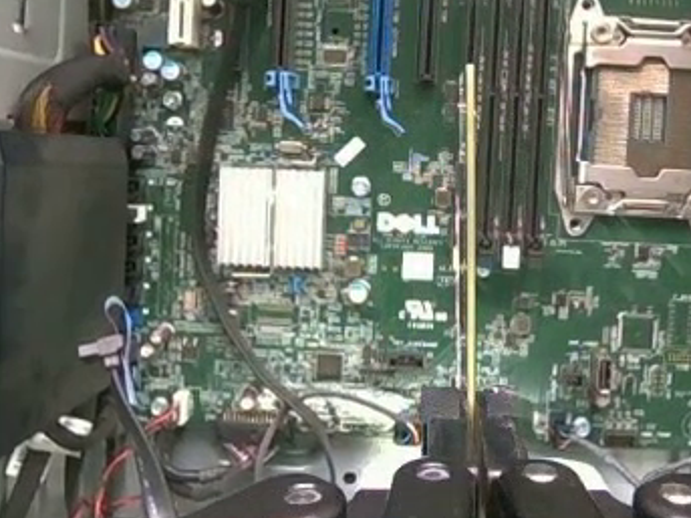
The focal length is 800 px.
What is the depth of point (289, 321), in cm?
34.3
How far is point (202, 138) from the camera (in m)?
0.336
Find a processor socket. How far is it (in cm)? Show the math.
Location: (645, 105)
Endpoints: (643, 215), (652, 18)
Apparent span = √((652 - 643)² + (215 - 18)²) = 197 px
True span ≈ 8.4 cm
Distance = focal length × true span / apparent span = 800 × 8.4 / 197 = 34.1 cm
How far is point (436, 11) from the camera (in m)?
0.338
